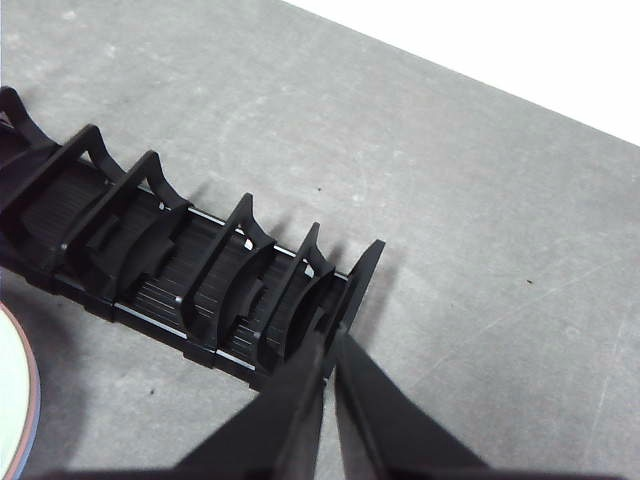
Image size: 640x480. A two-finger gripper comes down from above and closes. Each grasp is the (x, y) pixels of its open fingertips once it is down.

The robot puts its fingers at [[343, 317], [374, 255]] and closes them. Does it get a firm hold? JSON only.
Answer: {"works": false, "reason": "finger_hits_object"}

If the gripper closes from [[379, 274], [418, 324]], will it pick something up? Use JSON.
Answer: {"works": false, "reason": "finger_hits_object"}

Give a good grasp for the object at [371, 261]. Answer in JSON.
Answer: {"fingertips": [[334, 286], [375, 305]]}

